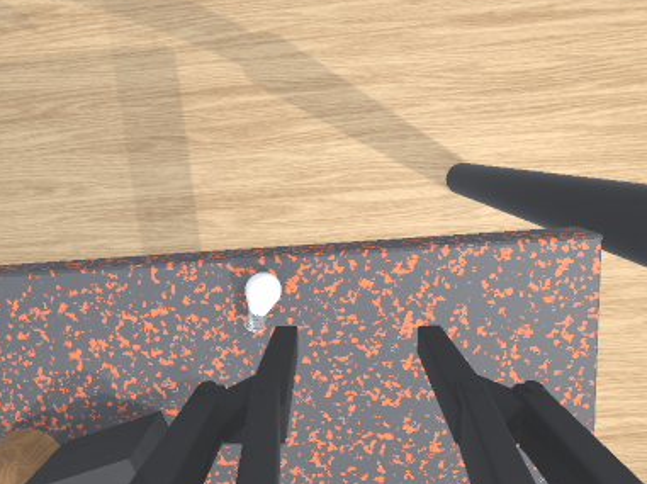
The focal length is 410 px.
1. How far does the camera sit from the block located at (89, 474)? Give it in cm. A rough figure will do.
Estimated at 25 centimetres.
2. Out of the point at (187, 145) and the bulb located at (260, 299), which is closer in?
The bulb located at (260, 299) is nearer the lens.
3. am i right that the point at (89, 289) is further from camera than the point at (372, 226)
(Y/N)
N
4. Could you estimate how much farther the point at (274, 75) is from the camera than the point at (140, 449)? Give it in cm. A rough figure will do.
Roughly 85 centimetres farther from the camera.
5. If I drew a straight line from the bulb located at (260, 299) to the point at (590, 394), how long would it be? Give it in cm. A rough figure will do.
22 centimetres or so.
6. How far does the point at (99, 413) lie from the point of view of this shot? Give it in cm. A rough figure will do.
The point at (99, 413) sits about 29 centimetres away.
7. What's the depth of the point at (590, 394) in this frame? Give it in cm. A rough figure will do.
I'd estimate 27 centimetres.
